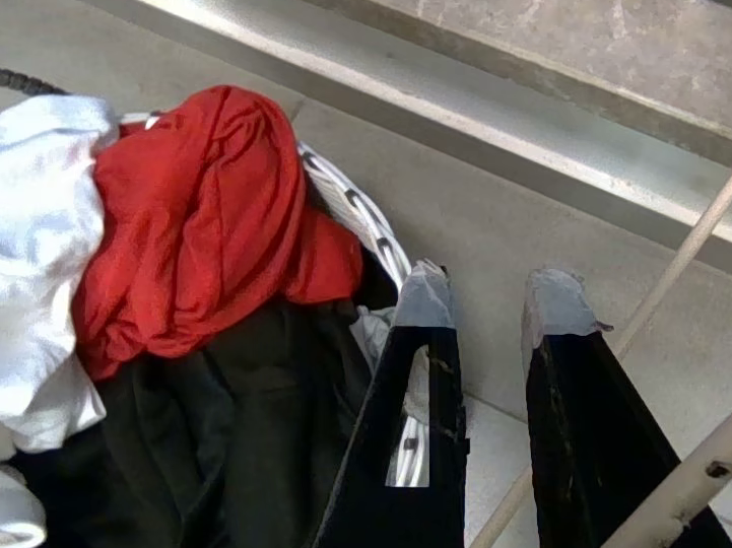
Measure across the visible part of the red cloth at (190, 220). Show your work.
Actual span ≈ 12.6 cm
Edge pixels: (156, 123), (228, 326)
Apparent span = √((228 − 156)² + (326 − 123)²) = 215 px
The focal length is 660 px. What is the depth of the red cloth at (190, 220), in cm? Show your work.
Depth = focal length × actual span / apparent span = 660 × 12.6 / 215 = 38.7 cm
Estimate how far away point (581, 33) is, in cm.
46.3
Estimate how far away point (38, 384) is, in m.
0.343
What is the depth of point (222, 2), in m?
0.686
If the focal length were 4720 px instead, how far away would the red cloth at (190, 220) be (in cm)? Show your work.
Depth = focal length × actual span / apparent span = 4720 × 12.6 / 215 = 276.6 cm
